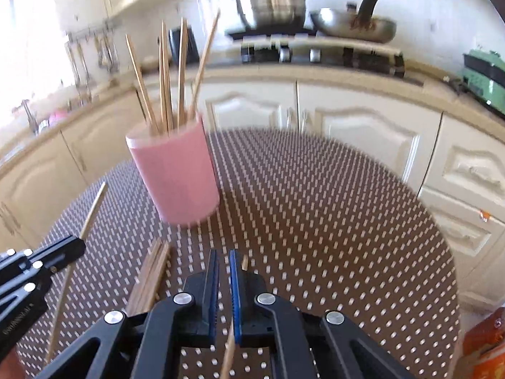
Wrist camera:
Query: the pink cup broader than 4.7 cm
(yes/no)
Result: yes
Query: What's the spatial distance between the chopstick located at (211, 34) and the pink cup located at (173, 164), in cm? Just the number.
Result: 14.5
